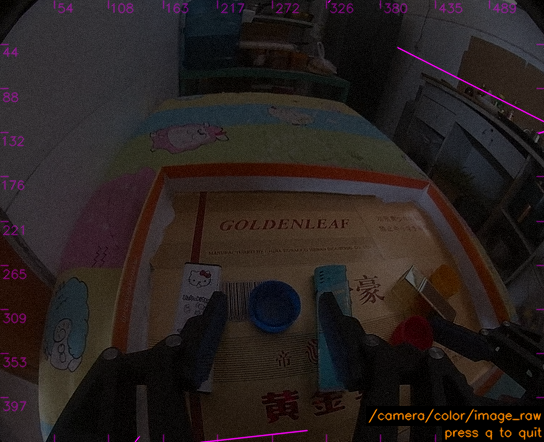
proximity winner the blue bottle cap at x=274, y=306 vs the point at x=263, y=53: The blue bottle cap at x=274, y=306
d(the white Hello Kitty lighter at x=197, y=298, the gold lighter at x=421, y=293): 15 centimetres
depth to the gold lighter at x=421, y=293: 13 centimetres
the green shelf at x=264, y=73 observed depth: 86 centimetres
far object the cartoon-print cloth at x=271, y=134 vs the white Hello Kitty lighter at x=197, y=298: The cartoon-print cloth
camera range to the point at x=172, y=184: 19 centimetres
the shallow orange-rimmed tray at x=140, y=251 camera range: 13 centimetres
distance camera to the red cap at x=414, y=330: 12 centimetres
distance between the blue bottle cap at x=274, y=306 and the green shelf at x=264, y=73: 102 centimetres
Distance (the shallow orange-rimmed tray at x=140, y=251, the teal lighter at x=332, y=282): 13 centimetres
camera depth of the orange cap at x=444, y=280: 15 centimetres
